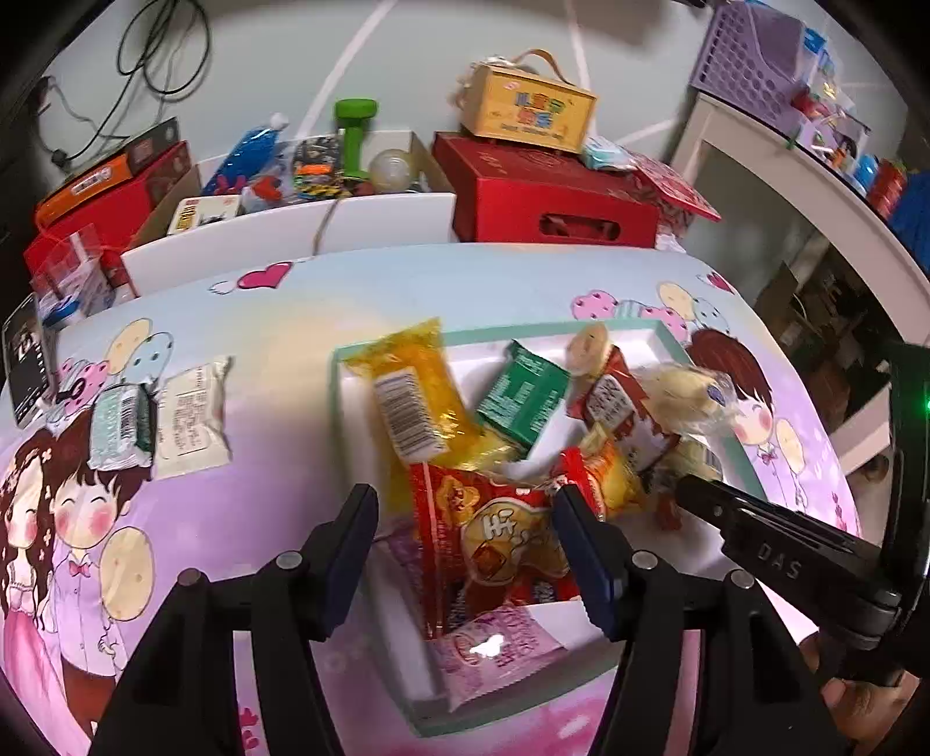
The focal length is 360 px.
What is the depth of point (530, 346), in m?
0.280
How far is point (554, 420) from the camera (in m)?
0.252
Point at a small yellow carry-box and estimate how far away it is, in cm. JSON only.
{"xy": [505, 103], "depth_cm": 42.4}
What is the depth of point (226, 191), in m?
0.397
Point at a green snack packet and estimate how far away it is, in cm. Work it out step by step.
Position in the image: (530, 387)
Endpoints: (494, 384), (549, 416)
Size in pixels = √((549 − 494)² + (416 − 384)²) = 64 px
True size ≈ 4.1 cm
Depth = focal length × true size ÷ size in pixels = 360 × 4.1 ÷ 64 = 23.1 cm
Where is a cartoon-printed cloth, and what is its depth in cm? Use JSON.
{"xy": [266, 310], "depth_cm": 27.0}
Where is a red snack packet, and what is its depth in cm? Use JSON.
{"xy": [611, 402], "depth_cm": 22.7}
